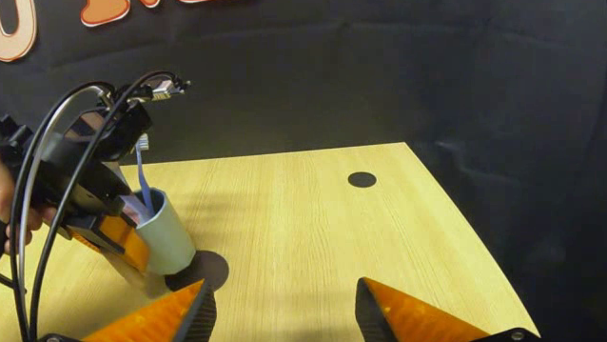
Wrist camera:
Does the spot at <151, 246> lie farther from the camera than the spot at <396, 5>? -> No
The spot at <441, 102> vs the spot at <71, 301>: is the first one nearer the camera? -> No
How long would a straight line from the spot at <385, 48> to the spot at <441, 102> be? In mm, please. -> 188 mm
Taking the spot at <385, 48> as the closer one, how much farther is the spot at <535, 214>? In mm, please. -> 175 mm
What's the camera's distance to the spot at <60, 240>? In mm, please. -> 402 mm
